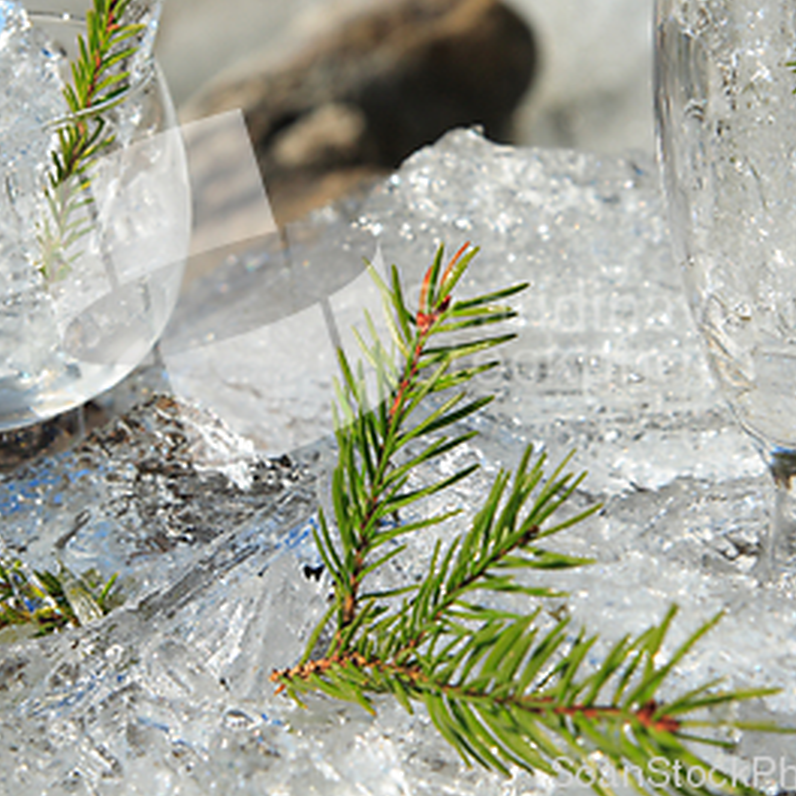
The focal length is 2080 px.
* **depth to the surface at (628, 345):** 47 cm
* **nearer the camera, the surface at (94, 248) or the spruce sprig at (453, 610):** the spruce sprig at (453, 610)
* **the surface at (661, 438) z distance from camera:** 44 cm
* **distance camera to the surface at (46, 227):** 40 cm
* **the spruce sprig at (453, 610) distance from the surface at (46, 227):** 11 cm
* **the surface at (628, 345) distance from the surface at (94, 248):** 13 cm
